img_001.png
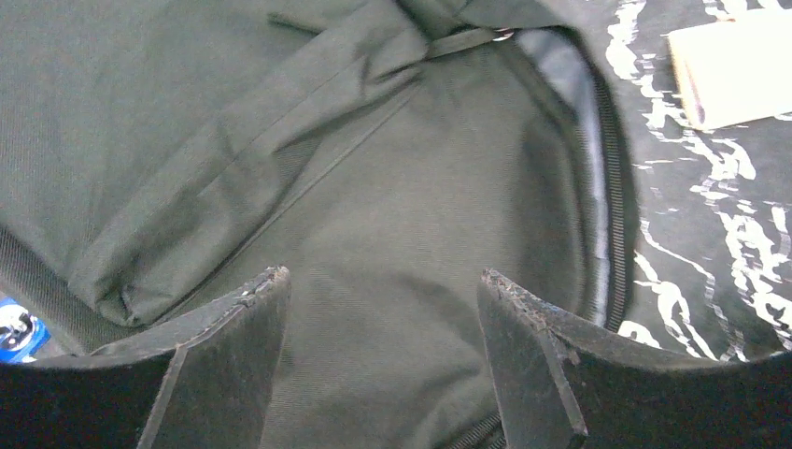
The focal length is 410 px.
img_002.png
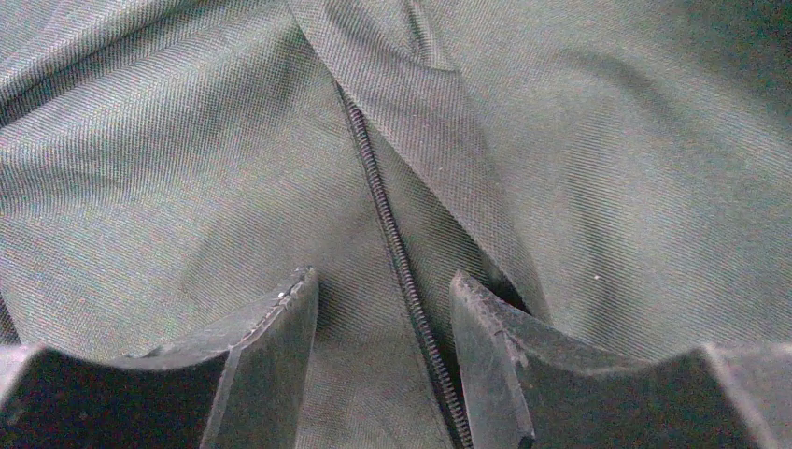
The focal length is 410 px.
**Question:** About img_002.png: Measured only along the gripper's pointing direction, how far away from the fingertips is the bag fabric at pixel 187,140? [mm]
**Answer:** About 42 mm.

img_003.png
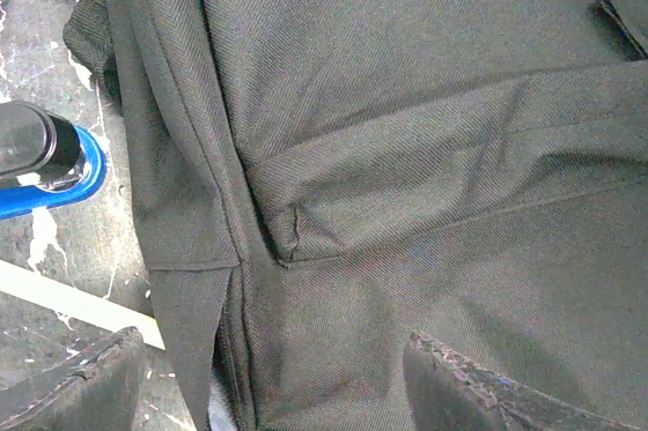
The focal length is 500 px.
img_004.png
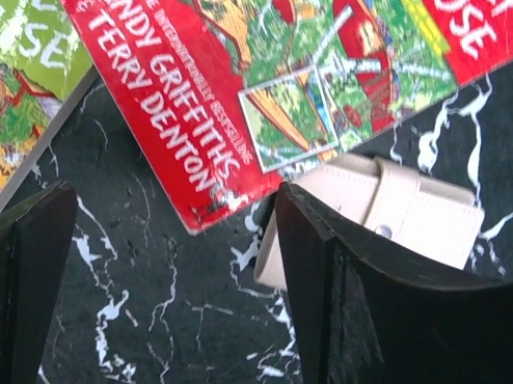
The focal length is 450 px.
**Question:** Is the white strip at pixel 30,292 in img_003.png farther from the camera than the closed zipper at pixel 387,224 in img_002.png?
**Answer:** Yes.

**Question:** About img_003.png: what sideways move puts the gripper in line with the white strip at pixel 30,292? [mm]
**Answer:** Left by 118 mm.

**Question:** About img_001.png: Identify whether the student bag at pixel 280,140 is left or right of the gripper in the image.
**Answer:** Left.

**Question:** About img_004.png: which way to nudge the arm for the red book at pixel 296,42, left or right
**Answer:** Right.

